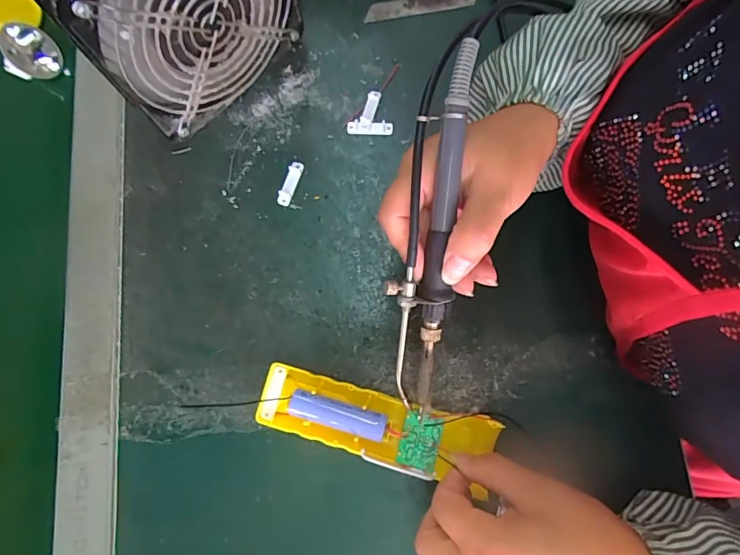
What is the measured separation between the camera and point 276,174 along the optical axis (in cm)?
36.6

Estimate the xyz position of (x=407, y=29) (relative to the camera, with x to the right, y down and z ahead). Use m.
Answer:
(0.033, -0.217, 0.396)

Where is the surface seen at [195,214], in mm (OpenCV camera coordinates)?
(-139, -50, 362)

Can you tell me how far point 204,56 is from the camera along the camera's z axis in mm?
323

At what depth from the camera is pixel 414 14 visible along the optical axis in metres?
0.401

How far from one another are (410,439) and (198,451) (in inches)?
5.95

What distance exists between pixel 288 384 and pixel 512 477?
0.517 ft

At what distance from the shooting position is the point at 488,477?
258mm

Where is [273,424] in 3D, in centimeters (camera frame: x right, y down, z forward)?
(-6.6, 10.1, 31.2)

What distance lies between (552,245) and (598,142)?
0.083m

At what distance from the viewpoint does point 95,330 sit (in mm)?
344

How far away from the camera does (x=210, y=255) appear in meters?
0.355

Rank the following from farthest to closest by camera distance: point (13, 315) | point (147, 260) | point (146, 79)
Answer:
point (13, 315), point (147, 260), point (146, 79)

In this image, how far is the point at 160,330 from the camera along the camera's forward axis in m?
0.342

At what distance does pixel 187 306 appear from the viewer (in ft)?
1.133

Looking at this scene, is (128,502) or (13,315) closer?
(128,502)

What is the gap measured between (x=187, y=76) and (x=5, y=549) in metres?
0.388

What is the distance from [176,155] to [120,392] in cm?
18.9

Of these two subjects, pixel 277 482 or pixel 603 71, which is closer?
pixel 603 71

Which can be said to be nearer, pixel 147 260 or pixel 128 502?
pixel 128 502

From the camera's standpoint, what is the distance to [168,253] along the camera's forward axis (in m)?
0.355

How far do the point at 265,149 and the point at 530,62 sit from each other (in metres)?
0.210

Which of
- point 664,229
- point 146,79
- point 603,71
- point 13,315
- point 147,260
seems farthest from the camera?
point 13,315
